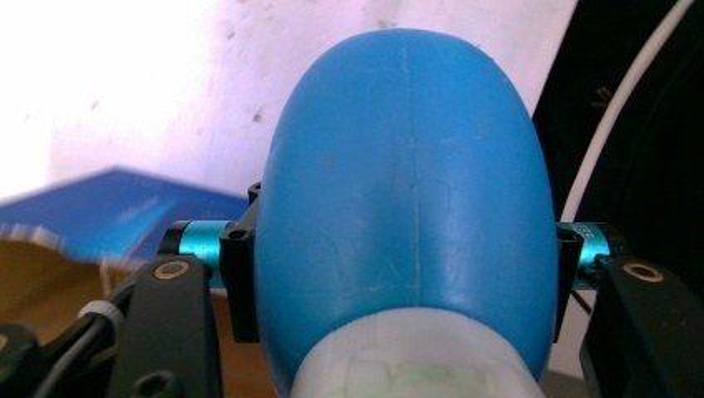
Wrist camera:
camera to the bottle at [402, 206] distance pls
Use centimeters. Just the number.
6.8
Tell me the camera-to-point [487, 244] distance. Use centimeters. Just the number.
6.7
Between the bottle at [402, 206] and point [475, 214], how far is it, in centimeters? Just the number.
1.4
